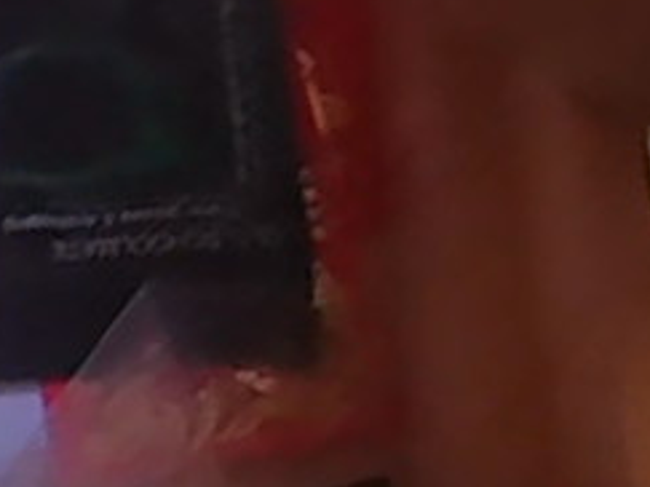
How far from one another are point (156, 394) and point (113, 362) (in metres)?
0.014

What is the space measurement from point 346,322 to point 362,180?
50 mm

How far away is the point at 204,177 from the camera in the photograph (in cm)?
43.8

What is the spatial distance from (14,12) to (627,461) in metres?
0.244

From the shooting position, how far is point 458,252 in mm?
393

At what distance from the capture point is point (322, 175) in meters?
0.450

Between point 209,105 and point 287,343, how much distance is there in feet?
0.239

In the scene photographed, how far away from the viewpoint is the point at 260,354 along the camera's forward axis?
1.389 feet

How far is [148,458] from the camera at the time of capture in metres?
0.408

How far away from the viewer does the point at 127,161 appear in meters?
0.436

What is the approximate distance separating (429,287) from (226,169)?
71mm

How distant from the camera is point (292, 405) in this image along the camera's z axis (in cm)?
42.0

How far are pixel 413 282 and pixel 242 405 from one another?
2.16 inches

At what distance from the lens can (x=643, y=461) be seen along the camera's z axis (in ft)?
0.970

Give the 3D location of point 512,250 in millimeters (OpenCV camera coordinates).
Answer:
(44, 2, 372)

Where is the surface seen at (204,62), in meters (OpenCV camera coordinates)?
(-0.035, -0.052, 0.460)

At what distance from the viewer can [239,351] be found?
0.422 metres

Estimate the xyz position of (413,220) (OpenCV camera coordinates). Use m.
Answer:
(0.023, -0.006, 0.419)
